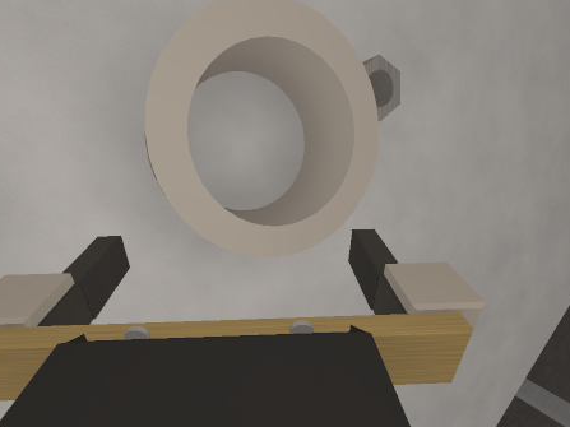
Estimate the camera's range to the spot at column 86, row 124. [cm]
Answer:
13.4 cm
Tell me how far into the scene the spot at column 133, row 75 sits, measured from the camera. [cm]
Answer:
13.9 cm
For this image, determine the depth of the nut seen at column 384, row 84. [cm]
Answer:
18.9 cm
Farther one, the spot at column 179, row 265 or the spot at column 107, row 117?
Answer:
The spot at column 179, row 265
Let me know the depth of the spot at column 148, row 138. [cm]
Answer:
10.3 cm
What depth does the camera see the spot at column 8, row 198 at in cm?
Answer:
12.5 cm
